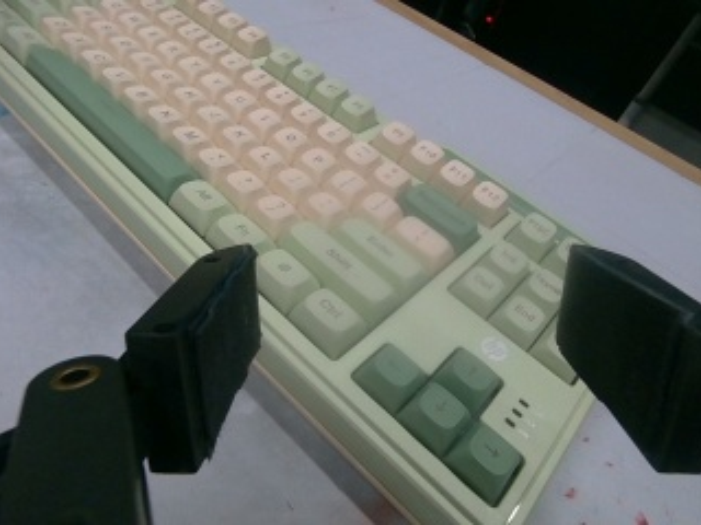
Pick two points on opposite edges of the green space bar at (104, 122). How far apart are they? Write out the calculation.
Physical size ≈ 1.7 cm
Edges: (95, 132), (120, 105)
Size in the image = √((120 - 95)² + (132 - 105)²) = 37 px
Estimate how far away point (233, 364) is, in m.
0.086
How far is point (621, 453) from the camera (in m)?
0.187
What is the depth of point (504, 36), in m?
1.770
